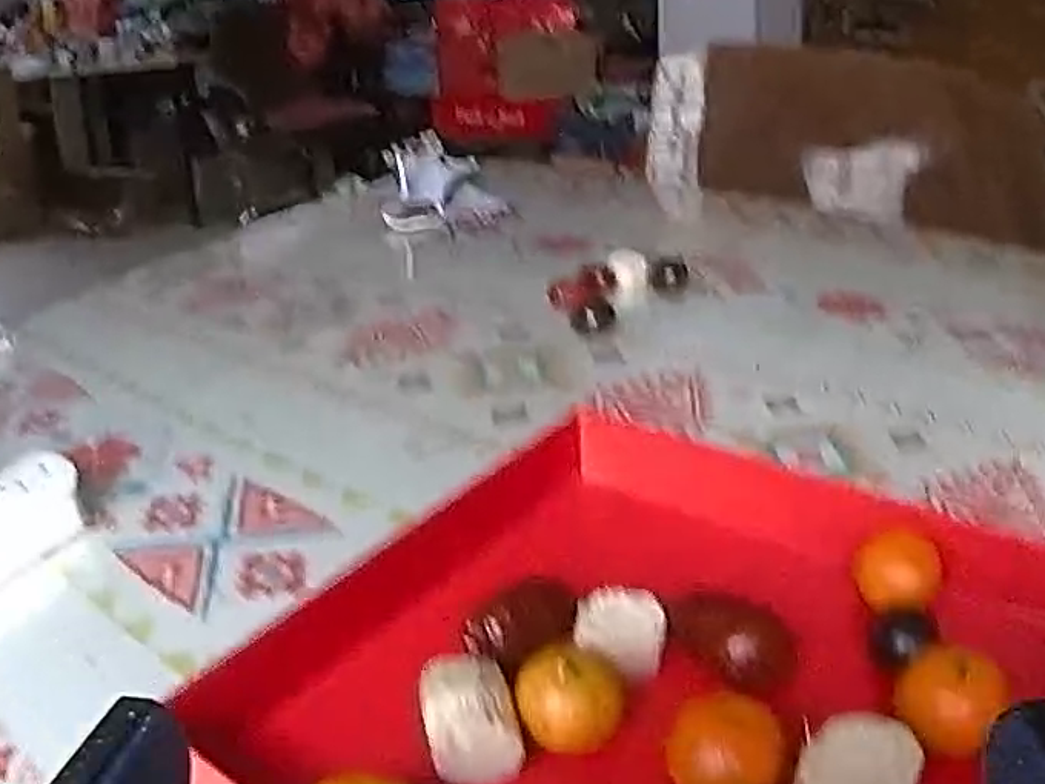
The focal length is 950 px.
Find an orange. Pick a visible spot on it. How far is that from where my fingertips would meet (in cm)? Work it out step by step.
Where the fingertips would meet: at (587, 676), depth ≈ 13.1 cm
Orange: at (572, 700), depth ≈ 26.9 cm
Ahead = object depth − fingertip depth = 26.9 − 13.1 = 13.8 cm
Right of the fingertips ≈ -0.5 cm
Down from the fingertips ≈ 4.4 cm
Distance = √(ahead² + right² + down²) = √(13.8² + (-0.5)² + 4.4²) = 14.5 cm
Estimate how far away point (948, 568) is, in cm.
33.9
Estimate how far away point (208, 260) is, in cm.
75.2
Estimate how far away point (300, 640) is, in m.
0.30
